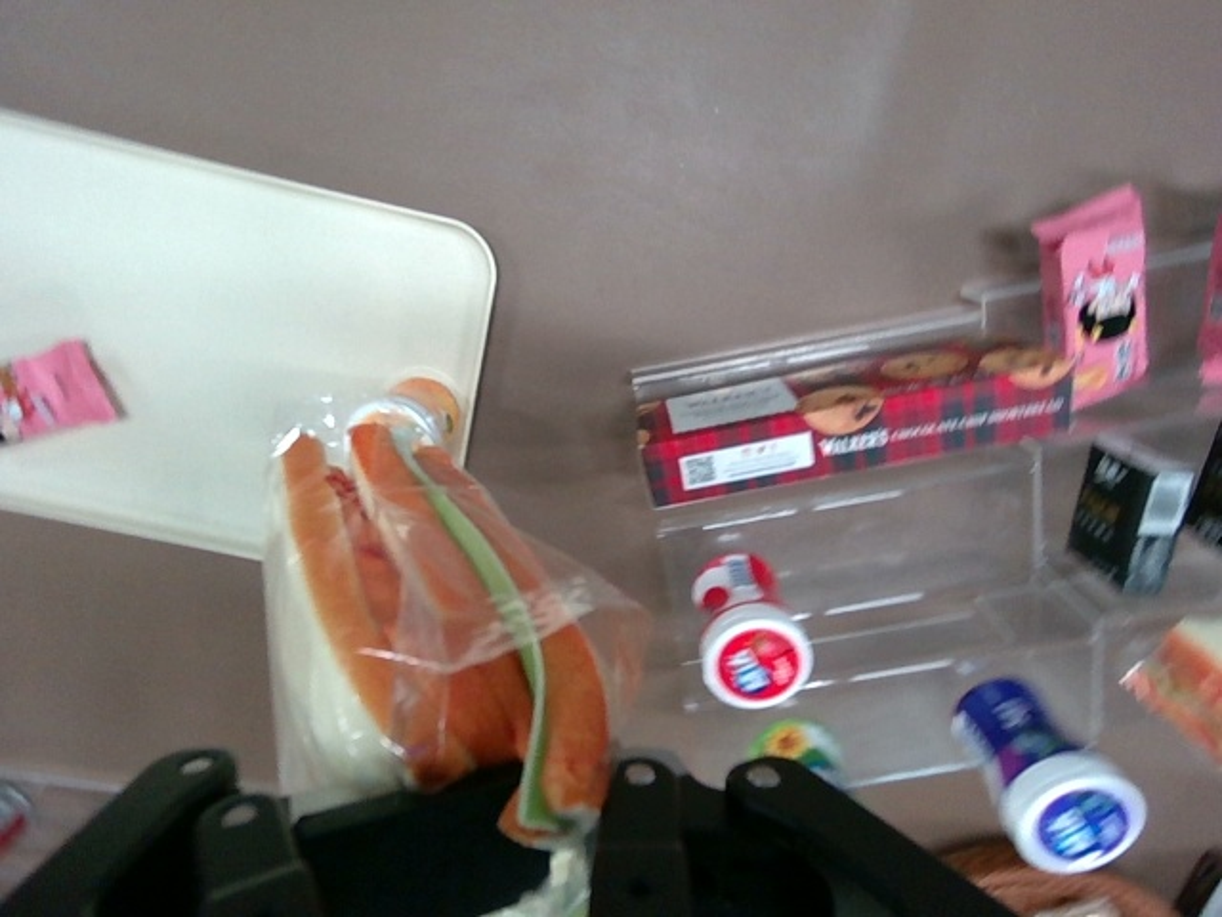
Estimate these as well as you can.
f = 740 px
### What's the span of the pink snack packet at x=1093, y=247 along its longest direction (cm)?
11.6 cm

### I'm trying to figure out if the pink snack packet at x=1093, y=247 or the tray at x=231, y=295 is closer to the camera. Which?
the pink snack packet

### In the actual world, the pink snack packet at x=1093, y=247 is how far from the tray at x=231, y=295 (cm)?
53.4 cm

